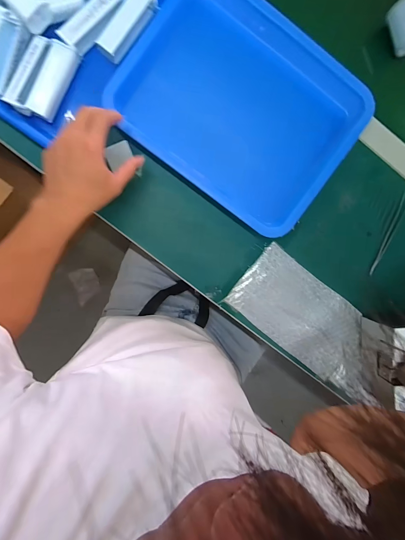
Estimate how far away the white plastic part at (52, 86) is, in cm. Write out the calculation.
Opposite edges: (67, 45), (38, 116)
Real span ≈ 10.9 cm
Span in the image = √((67 - 38)² + (116 - 45)²) = 77 px
Focal length ≈ 270 px
Distance = focal length × real span / span in the image = 270 × 10.9 / 77 = 38.2 cm
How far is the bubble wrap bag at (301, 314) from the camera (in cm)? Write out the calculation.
Opposite edges: (234, 286), (379, 404)
Real span ≈ 30.3 cm
Span in the image = √((379 - 234)² + (404 - 286)²) = 187 px
Distance = focal length × real span / span in the image = 270 × 30.3 / 187 = 43.7 cm
